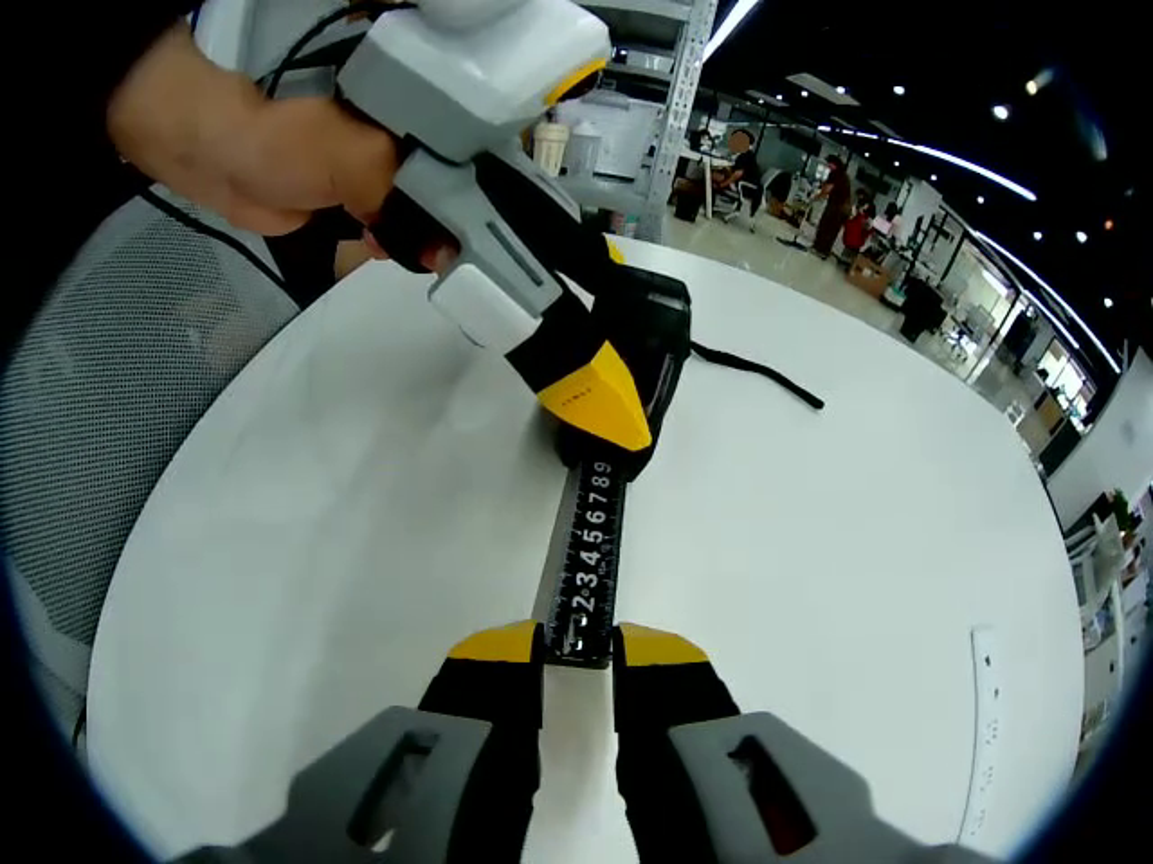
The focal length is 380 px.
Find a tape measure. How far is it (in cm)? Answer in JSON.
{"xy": [579, 629], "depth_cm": 11.7}
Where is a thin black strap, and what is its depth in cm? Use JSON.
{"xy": [723, 359], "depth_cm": 26.5}
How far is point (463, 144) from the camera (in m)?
0.083
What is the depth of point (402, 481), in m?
0.167
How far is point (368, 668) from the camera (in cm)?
11.0
